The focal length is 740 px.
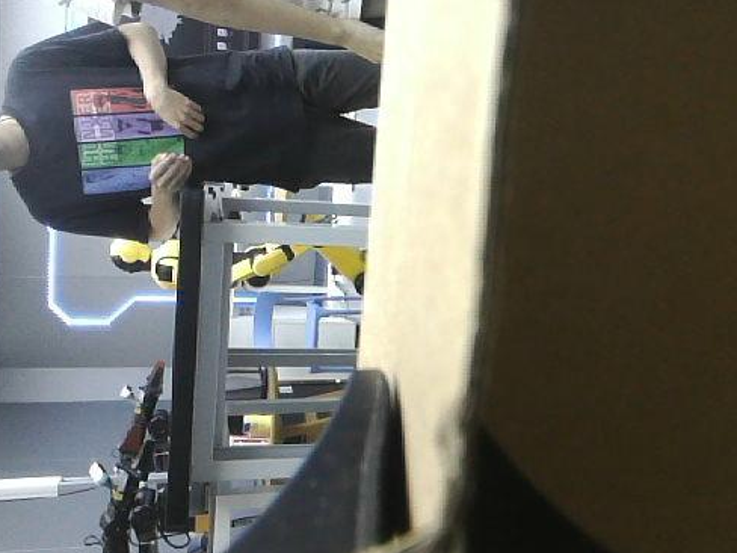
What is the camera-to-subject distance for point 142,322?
5.223m

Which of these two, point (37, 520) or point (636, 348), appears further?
point (37, 520)

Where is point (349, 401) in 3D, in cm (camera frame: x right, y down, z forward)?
(-0.3, 1.7, 10.4)

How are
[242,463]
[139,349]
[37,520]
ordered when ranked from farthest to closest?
[139,349], [37,520], [242,463]

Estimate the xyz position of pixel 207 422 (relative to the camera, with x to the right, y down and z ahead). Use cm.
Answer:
(-44.2, 40.0, 212.0)

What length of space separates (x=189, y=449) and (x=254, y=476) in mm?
218

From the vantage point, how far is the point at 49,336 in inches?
205.39

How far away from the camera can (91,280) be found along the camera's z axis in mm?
5163

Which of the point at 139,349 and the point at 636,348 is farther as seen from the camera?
the point at 139,349

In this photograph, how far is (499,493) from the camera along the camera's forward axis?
3.17 inches

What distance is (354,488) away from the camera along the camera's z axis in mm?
83

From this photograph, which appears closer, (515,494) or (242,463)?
(515,494)

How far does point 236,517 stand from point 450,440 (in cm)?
234.6

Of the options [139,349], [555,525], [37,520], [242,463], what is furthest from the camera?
[139,349]

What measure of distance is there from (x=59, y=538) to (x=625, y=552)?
4.124m

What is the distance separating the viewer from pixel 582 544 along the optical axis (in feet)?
0.232

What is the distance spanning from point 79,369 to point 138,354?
38.9 cm

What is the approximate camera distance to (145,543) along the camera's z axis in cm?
239.4

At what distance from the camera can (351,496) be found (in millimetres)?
82

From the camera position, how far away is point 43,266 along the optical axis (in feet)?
16.740

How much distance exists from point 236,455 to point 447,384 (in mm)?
2212

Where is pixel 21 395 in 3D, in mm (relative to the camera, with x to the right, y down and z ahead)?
(-2278, 773, 5121)

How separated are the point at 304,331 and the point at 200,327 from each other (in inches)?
84.32
